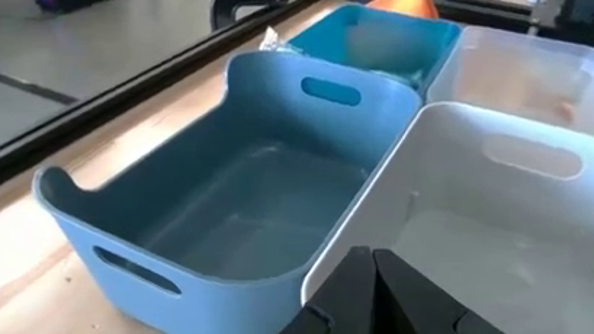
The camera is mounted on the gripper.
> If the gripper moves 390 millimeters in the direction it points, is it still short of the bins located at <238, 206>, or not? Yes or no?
No.
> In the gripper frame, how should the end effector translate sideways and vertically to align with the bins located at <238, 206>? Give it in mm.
72 millimeters left / 63 millimeters down.
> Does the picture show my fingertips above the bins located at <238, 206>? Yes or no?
No.
